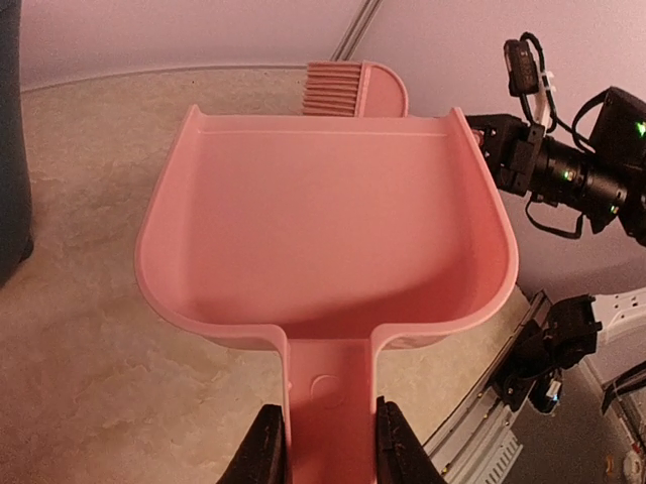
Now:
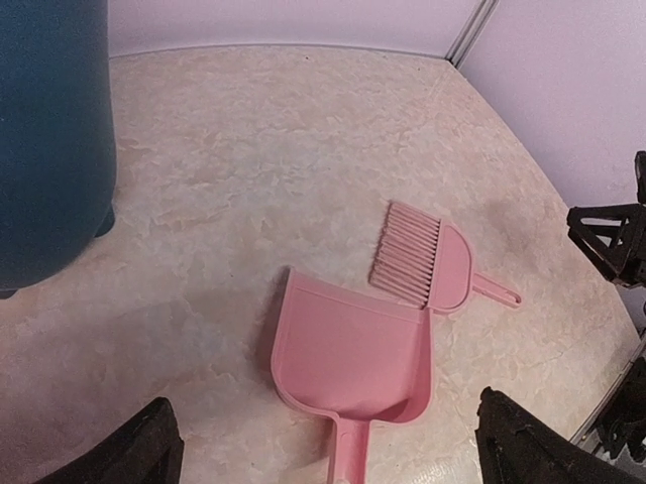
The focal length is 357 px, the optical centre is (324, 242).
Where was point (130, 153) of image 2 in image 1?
[41, 185]
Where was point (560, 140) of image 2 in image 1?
hidden
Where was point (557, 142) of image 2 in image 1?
hidden
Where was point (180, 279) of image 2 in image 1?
[92, 291]
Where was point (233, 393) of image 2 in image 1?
[147, 382]
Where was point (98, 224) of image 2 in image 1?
[20, 251]
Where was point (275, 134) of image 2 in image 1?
[164, 157]
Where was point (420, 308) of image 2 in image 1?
hidden
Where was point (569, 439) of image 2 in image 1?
[461, 400]
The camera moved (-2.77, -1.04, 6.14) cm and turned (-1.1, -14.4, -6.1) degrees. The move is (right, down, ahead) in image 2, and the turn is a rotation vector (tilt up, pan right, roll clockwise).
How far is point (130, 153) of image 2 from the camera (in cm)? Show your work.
In image 1: (41, 185)
Lens distortion: too large to triangulate
Estimated depth ≈ 34.6 cm
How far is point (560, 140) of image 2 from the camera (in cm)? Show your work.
In image 1: hidden, so can't triangulate
Estimated depth ≈ 58.1 cm
